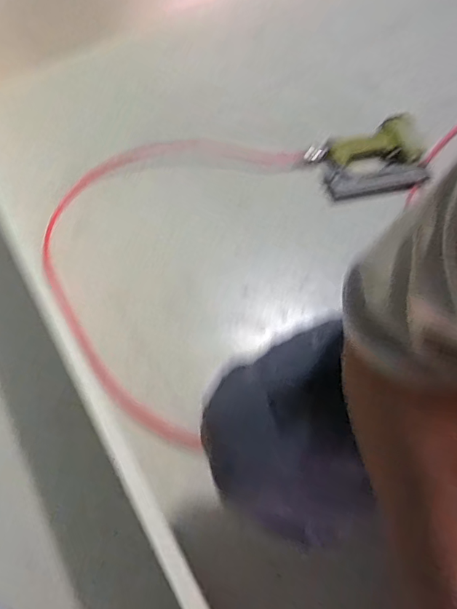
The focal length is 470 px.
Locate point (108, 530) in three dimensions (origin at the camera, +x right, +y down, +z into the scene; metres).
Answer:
(-0.185, 0.330, 0.739)

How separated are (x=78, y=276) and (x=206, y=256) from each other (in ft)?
0.833

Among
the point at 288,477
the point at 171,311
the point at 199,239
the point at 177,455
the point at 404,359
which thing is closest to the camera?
the point at 404,359

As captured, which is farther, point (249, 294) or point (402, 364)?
point (249, 294)

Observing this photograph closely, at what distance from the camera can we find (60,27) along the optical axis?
1.006m

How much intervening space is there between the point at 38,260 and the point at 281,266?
479 millimetres

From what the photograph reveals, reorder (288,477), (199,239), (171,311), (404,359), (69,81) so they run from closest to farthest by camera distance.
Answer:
1. (404,359)
2. (288,477)
3. (171,311)
4. (199,239)
5. (69,81)

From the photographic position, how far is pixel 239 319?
88.2 cm

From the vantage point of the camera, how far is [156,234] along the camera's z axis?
3.030 ft

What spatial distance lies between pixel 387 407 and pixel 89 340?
0.530m

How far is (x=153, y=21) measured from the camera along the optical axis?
3.765ft

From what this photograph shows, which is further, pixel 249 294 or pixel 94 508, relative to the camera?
pixel 249 294

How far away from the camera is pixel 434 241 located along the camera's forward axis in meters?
0.290

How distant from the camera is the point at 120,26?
110.8 centimetres

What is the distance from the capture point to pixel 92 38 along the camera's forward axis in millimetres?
1075

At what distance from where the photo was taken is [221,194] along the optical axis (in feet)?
3.254

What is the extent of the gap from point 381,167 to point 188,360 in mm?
602

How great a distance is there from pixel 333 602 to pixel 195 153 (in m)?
0.800

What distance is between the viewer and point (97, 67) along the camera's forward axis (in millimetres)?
1108

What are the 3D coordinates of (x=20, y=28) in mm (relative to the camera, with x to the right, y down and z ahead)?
(-478, -639, 943)

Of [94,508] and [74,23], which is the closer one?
[94,508]

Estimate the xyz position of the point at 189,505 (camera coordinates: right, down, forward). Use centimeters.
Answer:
(-6.3, 28.2, 72.8)

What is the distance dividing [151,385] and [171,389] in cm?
3.2
